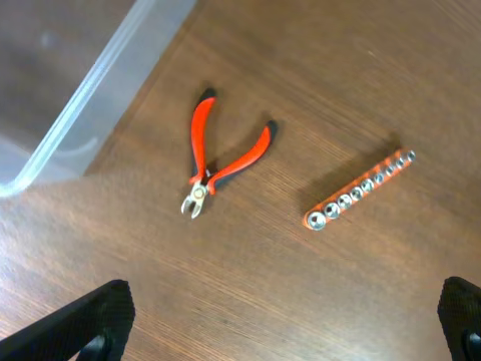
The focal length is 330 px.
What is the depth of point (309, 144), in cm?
30.1
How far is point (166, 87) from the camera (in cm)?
27.9
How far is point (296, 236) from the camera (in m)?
0.30
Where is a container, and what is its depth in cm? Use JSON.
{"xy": [63, 54], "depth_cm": 26.4}
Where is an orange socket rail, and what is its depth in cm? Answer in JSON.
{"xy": [340, 202], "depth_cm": 29.1}
